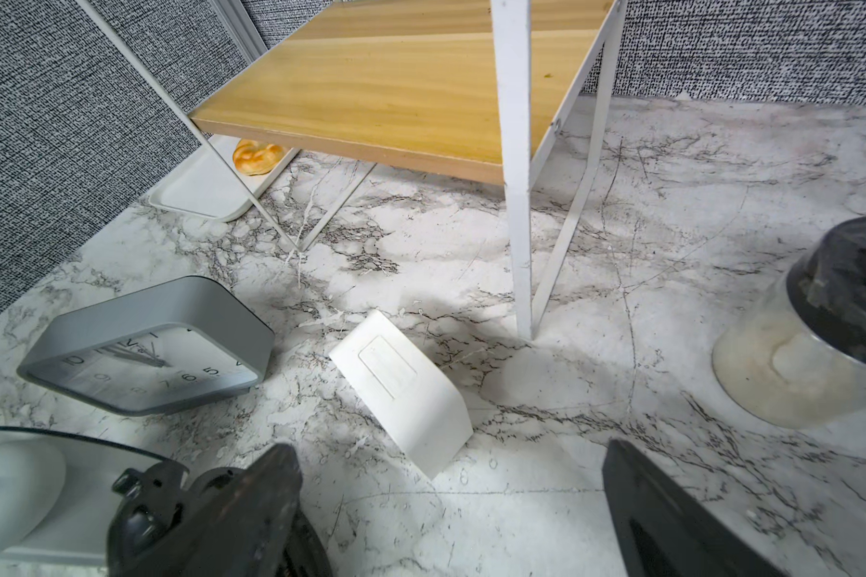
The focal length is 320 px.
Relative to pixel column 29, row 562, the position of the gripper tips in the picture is higher.
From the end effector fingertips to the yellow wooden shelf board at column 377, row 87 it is 21 centimeters.
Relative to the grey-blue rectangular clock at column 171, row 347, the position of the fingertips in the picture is lower.
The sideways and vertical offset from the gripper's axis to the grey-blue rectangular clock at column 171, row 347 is 22 centimeters to the left and 7 centimeters down.
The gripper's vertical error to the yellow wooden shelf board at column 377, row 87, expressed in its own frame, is 10 centimeters up.
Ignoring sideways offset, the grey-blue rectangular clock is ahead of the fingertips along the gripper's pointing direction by 14 centimeters.
